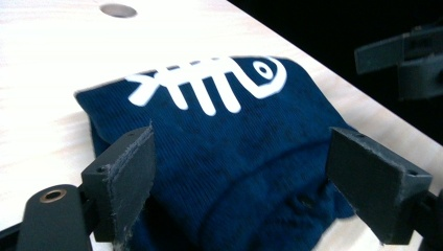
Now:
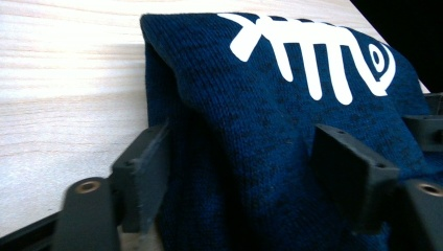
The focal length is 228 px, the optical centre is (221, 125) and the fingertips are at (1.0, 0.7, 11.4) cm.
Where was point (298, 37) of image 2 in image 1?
[188, 77]
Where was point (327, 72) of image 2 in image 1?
[217, 94]
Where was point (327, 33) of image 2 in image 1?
[212, 67]
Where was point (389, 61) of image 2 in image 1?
[277, 68]
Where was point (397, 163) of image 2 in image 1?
[281, 142]
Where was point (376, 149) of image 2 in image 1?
[265, 134]
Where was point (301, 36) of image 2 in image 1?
[191, 76]
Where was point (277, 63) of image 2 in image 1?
[172, 100]
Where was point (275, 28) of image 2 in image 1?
[170, 76]
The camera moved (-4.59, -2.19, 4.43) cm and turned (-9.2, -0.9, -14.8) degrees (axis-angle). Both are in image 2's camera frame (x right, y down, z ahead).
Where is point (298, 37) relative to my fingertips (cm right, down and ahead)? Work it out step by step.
Same point in image 1: (188, 77)
Lens distortion: small
Without the rotation = (188, 77) rotated by (9.2, 0.9, 14.8) degrees = (209, 31)
Shift in x = 209 - 298 = -89 px
Pixels from centre = 209 - 221 = -12 px
Depth = (focal length · move right - pixels from centre · move ahead) / shift = (228 · (-4.59) - (-12) · 4.43) / (-89) = (-1046.52 - (-53.16)) / (-89) = -993.36 / (-89) = 11.2 cm
Right of the camera = (x - centre x) · depth / focal length = (298 - 221) · 11.2 / 228 = 3.8 cm
Down from the camera = (y - centre y) · depth / focal length = (37 - 125) · 11.2 / 228 = -4.3 cm
From the fingertips = (right, down, depth) - fingertips = (3.8, -4.3, 11.2) - (1.0, 0.7, 11.4) = (2.8, -5.0, -0.2) cm
Between the fingers? no
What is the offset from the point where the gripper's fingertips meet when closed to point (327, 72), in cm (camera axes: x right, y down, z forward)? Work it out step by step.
Same point in image 1: (217, 94)
Lens distortion: small
Without the rotation = (217, 94) rotated by (9.2, 0.9, 14.8) degrees = (234, 56)
Shift in x = 234 - 327 = -93 px
Pixels from centre = 234 - 221 = 13 px
Depth = (focal length · move right - pixels from centre · move ahead) / shift = (228 · (-4.59) - 13 · 4.43) / (-93) = (-1046.52 - 57.59) / (-93) = -1104.11 / (-93) = 11.9 cm
Right of the camera = (x - centre x) · depth / focal length = (327 - 221) · 11.9 / 228 = 5.5 cm
Down from the camera = (y - centre y) · depth / focal length = (72 - 125) · 11.9 / 228 = -2.8 cm
From the fingertips = (right, down, depth) - fingertips = (5.5, -2.8, 11.9) - (1.0, 0.7, 11.4) = (4.5, -3.5, 0.5) cm
Between the fingers? no
